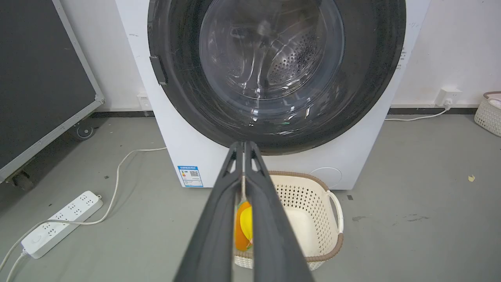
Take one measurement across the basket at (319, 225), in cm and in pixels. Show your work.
Real span ≈ 22.9 cm
Opposite edges: (297, 173), (333, 256)
Apparent span = sqrt((333 - 297)^2 + (256 - 173)^2) = 90 px
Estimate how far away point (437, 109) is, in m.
1.004
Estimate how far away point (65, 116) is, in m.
0.882
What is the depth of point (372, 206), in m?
0.631
